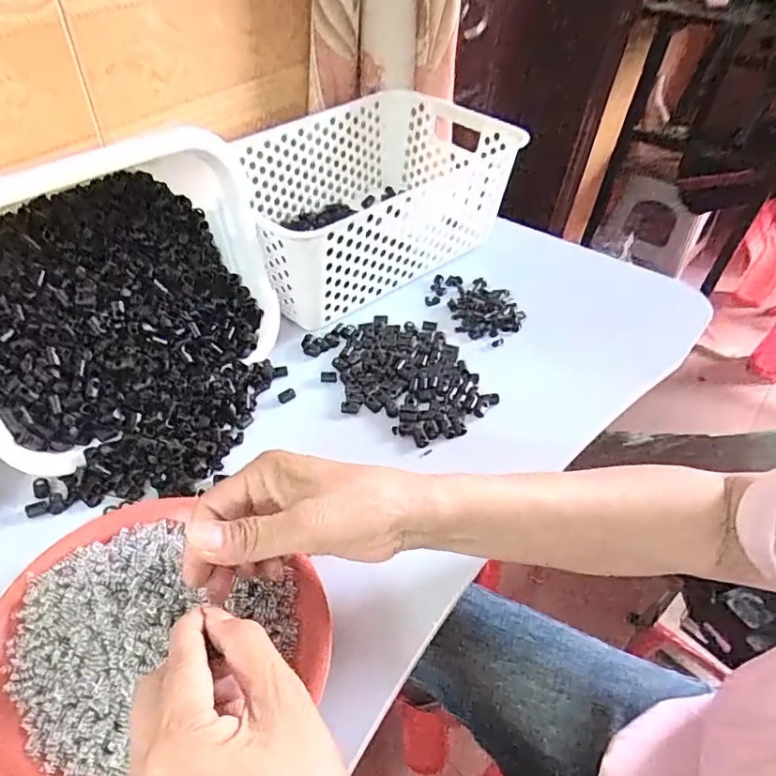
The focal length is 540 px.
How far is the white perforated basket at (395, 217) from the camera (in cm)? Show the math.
Edges: (258, 232), (529, 141)
Real size: about 31.5 cm
Size in pixels = sqrt((529 - 258)^2 + (232 - 141)^2) = 286 px
Distance from the camera = focal length * real size / size in pixels = 540 * 31.5 / 286 = 59.5 cm
